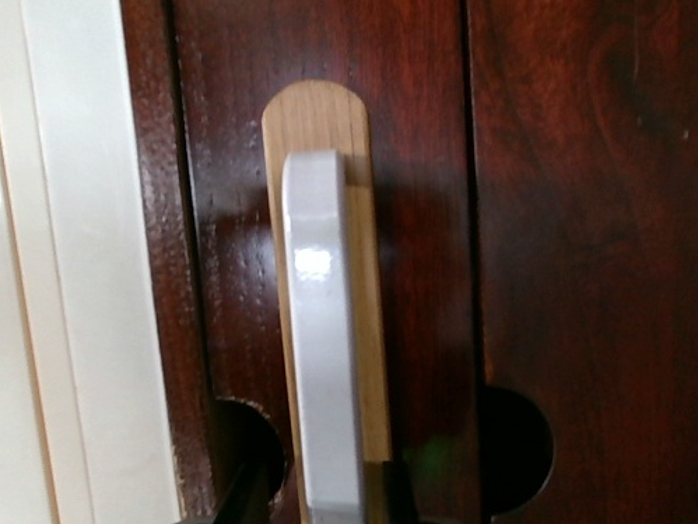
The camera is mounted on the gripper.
Camera distance of the point at column 439, row 154? Round it. Reply in plain English.
I'd estimate 0.15 meters.
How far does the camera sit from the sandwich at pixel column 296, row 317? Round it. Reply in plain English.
I can't answer that: there isn't a sandwich in the photo.
Give the pixel coordinates of a tan strip.
column 326, row 130
how far is it the point at column 519, row 74 to the point at column 108, row 411
Round it. Reply in plain English.
It comes to 0.16 meters.
